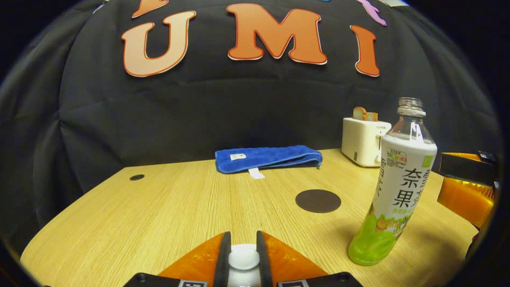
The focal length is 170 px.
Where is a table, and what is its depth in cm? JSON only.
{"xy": [165, 213], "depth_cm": 31.9}
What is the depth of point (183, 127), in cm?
59.8
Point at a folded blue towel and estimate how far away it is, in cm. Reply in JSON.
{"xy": [268, 158], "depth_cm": 56.8}
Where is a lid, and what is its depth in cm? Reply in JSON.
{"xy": [243, 258], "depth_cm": 10.5}
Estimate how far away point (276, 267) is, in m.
0.089
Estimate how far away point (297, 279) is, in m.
0.074
